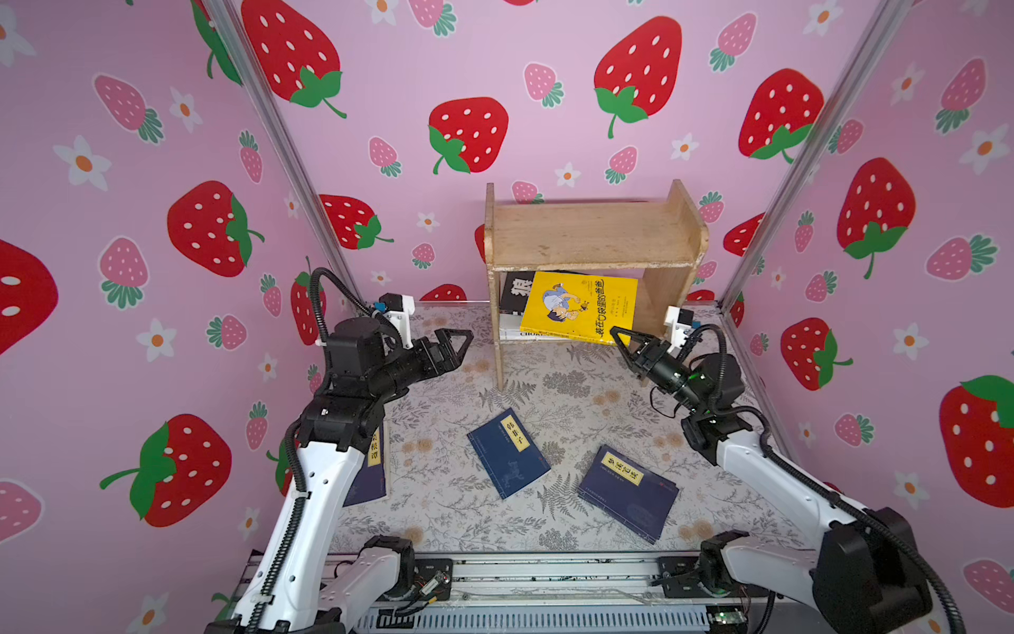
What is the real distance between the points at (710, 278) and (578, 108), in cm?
67.9
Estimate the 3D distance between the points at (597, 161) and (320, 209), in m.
0.716
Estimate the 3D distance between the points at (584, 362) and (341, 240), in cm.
77.6
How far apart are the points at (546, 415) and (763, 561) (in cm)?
53.2
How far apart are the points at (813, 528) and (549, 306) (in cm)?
51.9
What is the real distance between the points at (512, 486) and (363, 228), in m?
0.789
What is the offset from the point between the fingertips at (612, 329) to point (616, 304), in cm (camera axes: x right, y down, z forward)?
1.1, -5.0, 1.7
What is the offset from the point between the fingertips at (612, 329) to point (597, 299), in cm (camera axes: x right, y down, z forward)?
-2.3, -5.9, 3.0
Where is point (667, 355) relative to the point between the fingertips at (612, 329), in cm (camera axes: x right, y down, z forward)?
8.4, 4.7, -5.2
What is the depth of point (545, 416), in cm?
98.7
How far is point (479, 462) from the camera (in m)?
0.910
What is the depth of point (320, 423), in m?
0.465
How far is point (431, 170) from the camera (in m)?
0.946
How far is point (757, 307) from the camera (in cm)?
116.1
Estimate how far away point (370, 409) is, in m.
0.486
